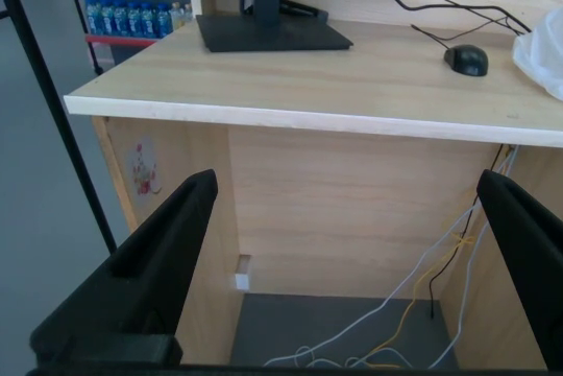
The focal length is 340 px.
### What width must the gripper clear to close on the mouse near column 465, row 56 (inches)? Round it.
2 inches.

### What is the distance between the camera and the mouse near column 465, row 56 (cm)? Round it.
49 centimetres.

